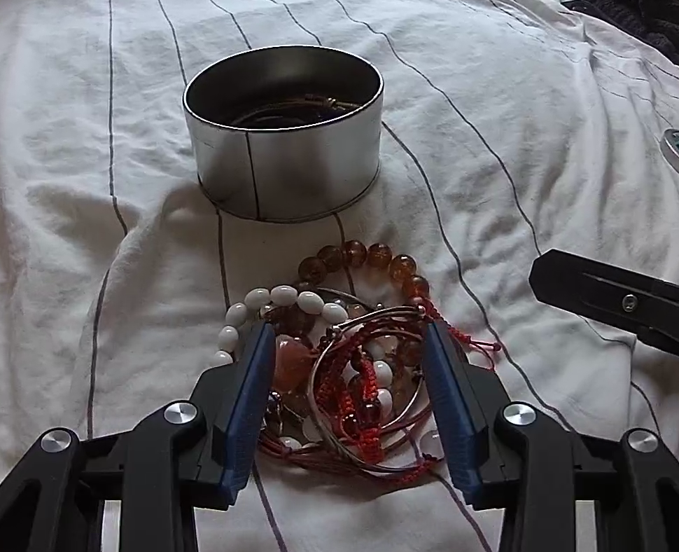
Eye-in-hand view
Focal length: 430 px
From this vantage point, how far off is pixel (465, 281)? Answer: 19.2 centimeters
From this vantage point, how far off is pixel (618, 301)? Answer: 11.3 centimeters
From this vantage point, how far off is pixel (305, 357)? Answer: 14.3 centimeters
